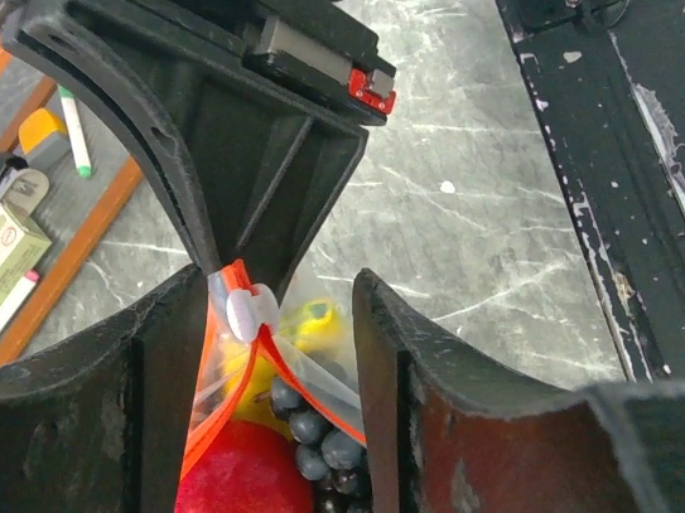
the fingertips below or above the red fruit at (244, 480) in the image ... above
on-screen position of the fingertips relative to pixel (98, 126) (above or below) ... below
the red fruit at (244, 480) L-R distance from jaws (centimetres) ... left by 1.9
